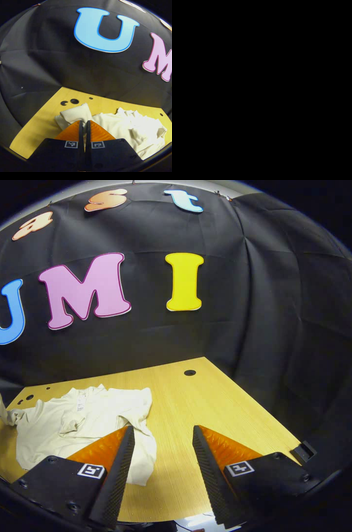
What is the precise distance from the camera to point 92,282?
47.3 cm

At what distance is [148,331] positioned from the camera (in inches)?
26.44

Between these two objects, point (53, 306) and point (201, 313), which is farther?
point (201, 313)

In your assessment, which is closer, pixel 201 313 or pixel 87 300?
pixel 87 300

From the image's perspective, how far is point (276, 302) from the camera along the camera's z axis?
59.7cm

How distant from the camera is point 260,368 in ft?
2.497

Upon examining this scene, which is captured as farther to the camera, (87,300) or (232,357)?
(232,357)

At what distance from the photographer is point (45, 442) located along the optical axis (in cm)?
26.8

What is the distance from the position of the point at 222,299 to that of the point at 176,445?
0.713m

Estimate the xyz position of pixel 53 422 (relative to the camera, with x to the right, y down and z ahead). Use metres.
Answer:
(-0.405, 0.257, 0.363)

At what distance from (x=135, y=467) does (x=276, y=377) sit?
0.768 meters

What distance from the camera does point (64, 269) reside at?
397mm

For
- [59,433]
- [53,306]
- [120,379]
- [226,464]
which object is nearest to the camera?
[226,464]

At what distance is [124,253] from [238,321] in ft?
2.146

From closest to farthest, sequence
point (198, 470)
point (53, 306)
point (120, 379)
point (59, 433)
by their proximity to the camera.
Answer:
point (198, 470) → point (59, 433) → point (53, 306) → point (120, 379)

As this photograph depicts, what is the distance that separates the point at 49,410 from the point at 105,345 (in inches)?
15.75

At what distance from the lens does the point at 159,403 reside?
1.664ft

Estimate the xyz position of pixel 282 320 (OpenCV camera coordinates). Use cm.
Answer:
(51.0, -18.8, 60.4)

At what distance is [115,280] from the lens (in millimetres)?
507

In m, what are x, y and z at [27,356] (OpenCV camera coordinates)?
(-0.708, -0.003, 0.503)

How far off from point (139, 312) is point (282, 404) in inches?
34.55

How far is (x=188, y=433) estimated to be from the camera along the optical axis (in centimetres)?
36.7

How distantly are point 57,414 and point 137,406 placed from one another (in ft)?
1.031
